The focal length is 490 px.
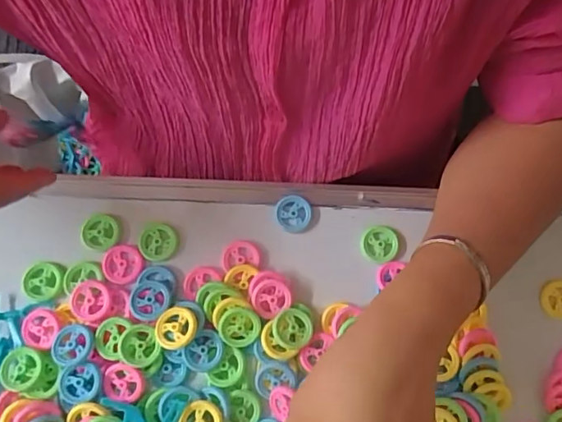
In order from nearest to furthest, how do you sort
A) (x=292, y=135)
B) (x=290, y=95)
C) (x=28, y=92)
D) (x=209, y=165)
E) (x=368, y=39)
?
(x=368, y=39) < (x=290, y=95) < (x=292, y=135) < (x=209, y=165) < (x=28, y=92)

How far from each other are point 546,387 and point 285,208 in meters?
0.24

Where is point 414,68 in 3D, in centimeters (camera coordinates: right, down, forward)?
(8.2, -8.7, 29.8)

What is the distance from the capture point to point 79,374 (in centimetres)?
35.9

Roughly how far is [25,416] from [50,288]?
0.291ft

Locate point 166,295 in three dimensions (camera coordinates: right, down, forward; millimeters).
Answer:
(-84, 62, 369)

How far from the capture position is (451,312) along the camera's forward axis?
0.28 m

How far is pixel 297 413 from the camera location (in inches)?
11.01

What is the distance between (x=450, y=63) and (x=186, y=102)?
0.612 ft

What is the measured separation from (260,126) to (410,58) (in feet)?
0.41

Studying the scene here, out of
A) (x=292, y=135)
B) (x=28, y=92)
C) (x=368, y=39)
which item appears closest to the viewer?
(x=368, y=39)

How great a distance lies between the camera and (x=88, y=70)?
385mm

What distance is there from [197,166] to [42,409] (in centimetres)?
20.8

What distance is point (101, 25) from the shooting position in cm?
33.9

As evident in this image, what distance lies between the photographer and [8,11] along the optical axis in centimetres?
35.6

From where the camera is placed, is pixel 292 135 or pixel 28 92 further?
pixel 28 92

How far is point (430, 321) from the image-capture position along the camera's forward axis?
27.0cm

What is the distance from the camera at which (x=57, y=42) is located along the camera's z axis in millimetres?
367

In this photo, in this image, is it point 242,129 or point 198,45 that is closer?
point 198,45

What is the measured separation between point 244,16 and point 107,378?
0.866 feet

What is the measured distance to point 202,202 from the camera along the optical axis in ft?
1.32

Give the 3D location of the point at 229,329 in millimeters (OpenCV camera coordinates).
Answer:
(-37, 85, 359)

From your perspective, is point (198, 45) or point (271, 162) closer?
point (198, 45)
